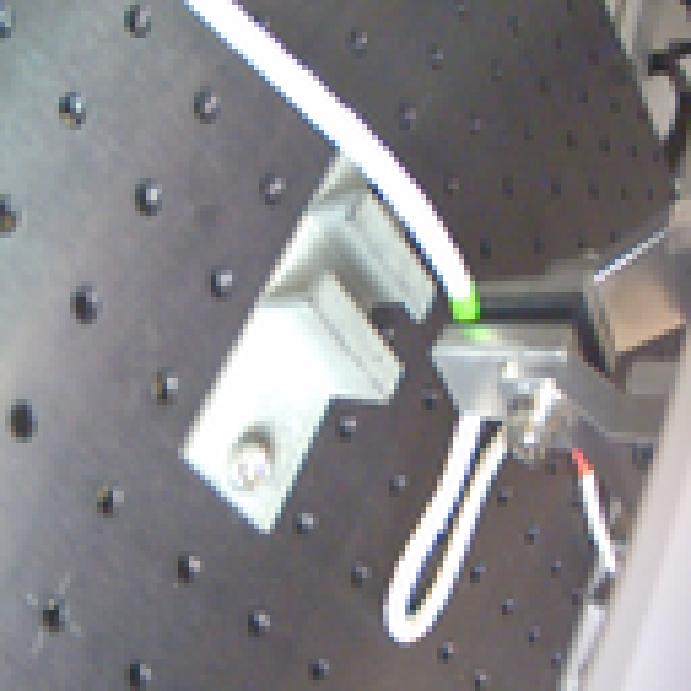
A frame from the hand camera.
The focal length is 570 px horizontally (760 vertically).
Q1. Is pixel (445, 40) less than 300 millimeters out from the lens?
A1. yes

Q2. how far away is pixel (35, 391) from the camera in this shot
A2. ~12 centimeters

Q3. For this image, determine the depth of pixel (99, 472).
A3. ~12 centimeters

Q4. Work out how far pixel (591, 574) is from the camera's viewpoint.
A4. ~25 centimeters

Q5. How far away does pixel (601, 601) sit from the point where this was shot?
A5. ~25 centimeters

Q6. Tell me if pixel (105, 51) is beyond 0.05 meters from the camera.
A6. yes

